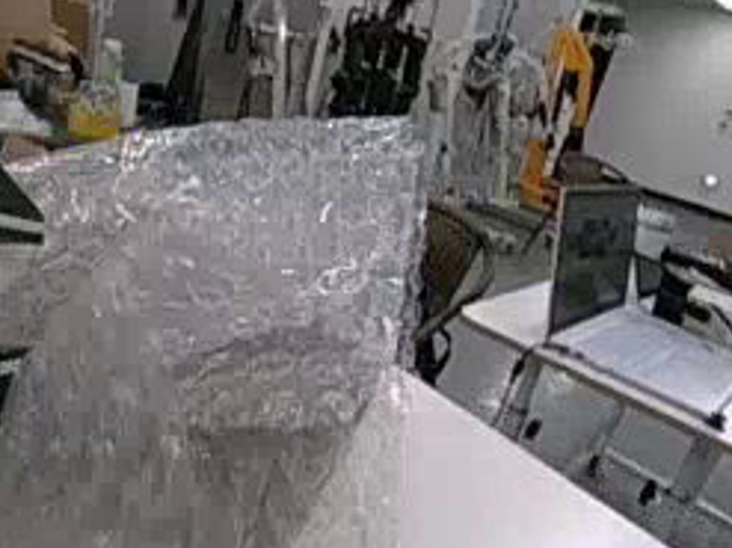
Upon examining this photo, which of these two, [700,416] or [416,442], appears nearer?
[416,442]

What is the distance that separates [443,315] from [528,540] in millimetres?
843

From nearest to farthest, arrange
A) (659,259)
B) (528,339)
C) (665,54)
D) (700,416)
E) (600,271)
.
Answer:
1. (700,416)
2. (528,339)
3. (600,271)
4. (659,259)
5. (665,54)

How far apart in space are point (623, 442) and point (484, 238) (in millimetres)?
1193

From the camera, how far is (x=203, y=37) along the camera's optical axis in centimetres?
434.9

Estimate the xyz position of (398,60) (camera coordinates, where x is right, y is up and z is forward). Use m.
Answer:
(0.146, 1.018, 3.126)

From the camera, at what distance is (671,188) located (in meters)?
9.07

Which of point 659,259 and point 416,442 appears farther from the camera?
point 659,259

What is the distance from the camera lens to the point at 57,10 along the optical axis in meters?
3.22

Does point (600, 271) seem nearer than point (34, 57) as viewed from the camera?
Yes

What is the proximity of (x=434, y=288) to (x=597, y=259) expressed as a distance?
1.480 feet

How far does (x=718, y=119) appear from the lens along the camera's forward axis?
870.0cm

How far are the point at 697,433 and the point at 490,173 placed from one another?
4.50 m

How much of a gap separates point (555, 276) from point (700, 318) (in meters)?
0.37

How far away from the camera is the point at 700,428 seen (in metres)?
0.88

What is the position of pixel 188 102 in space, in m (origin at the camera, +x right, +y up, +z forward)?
(-1.285, 1.236, 4.552)

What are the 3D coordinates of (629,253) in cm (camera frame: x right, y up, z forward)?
(48.5, 3.7, 124.7)

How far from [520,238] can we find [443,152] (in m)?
0.87

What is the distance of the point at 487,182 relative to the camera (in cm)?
526.6

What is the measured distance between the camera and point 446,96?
4748mm

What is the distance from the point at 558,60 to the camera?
5784mm

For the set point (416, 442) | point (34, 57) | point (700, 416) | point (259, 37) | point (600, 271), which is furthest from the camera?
point (259, 37)

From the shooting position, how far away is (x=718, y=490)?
219.8 centimetres
